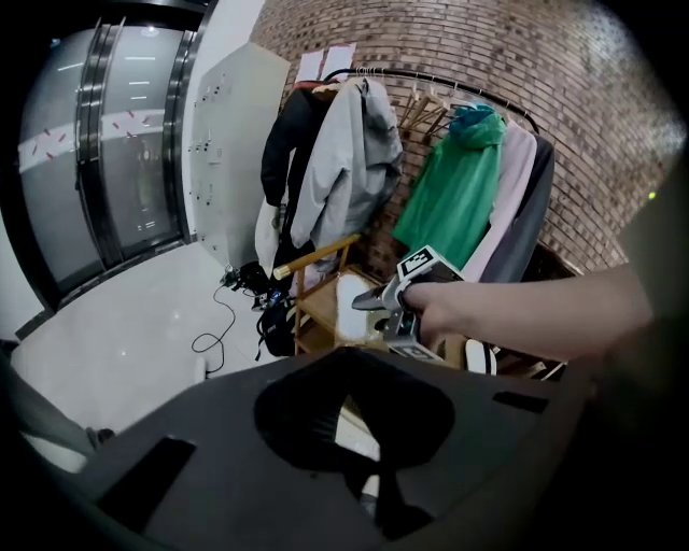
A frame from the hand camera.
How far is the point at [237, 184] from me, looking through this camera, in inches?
Roughly 37.3 in.
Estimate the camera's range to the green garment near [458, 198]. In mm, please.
Roughly 395 mm.
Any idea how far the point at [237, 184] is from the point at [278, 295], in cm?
Roughly 85.5 cm.
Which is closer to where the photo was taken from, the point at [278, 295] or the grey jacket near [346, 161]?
The grey jacket near [346, 161].
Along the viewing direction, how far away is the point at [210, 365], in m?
Roughly 0.711 m.
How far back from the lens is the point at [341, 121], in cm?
Roughly 41.4 cm.
